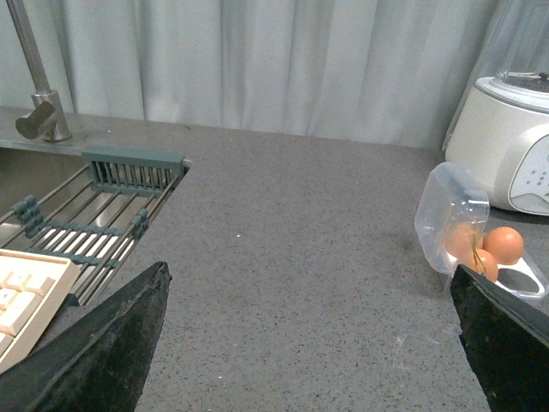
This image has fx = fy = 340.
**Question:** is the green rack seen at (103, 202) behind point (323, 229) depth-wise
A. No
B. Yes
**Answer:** B

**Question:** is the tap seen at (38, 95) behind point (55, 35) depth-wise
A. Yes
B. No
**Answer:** B

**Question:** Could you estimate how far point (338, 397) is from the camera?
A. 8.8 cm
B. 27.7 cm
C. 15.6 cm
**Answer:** B

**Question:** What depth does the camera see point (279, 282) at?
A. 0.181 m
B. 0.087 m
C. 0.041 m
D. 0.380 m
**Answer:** D

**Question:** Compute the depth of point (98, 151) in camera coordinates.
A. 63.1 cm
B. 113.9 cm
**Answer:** A

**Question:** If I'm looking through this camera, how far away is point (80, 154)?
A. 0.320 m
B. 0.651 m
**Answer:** B

